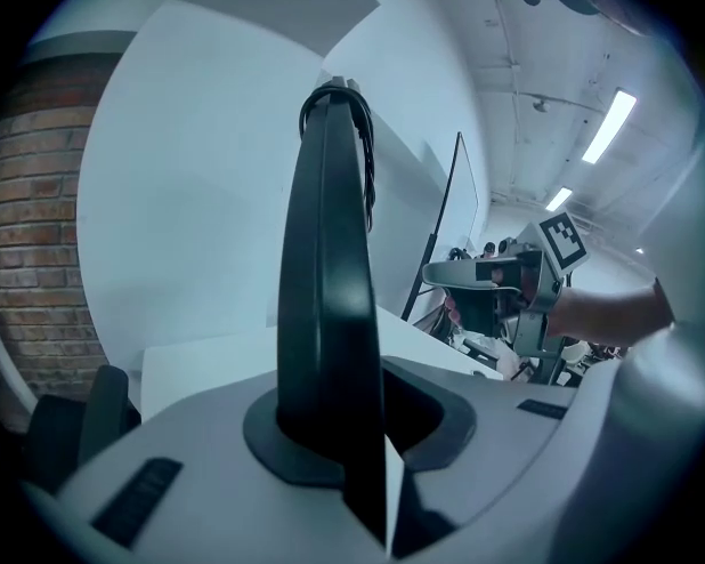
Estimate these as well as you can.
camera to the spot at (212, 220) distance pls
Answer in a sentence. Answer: Relative to the camera, the spot at (212, 220) sits at a depth of 0.256 m.
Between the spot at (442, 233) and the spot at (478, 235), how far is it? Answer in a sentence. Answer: The vector from the spot at (478, 235) to the spot at (442, 233) has a length of 3.314 m.
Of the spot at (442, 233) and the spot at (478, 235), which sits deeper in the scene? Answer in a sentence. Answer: Ranking the spot at (442, 233) and the spot at (478, 235) by depth, the farther comes out as the spot at (478, 235).
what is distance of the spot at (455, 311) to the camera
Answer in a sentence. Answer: The spot at (455, 311) has a depth from the camera of 0.189 m.
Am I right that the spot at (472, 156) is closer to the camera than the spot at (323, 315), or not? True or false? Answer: false
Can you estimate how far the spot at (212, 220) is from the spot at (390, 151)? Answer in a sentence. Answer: From the spot at (390, 151) to the spot at (212, 220) it is 0.777 m.
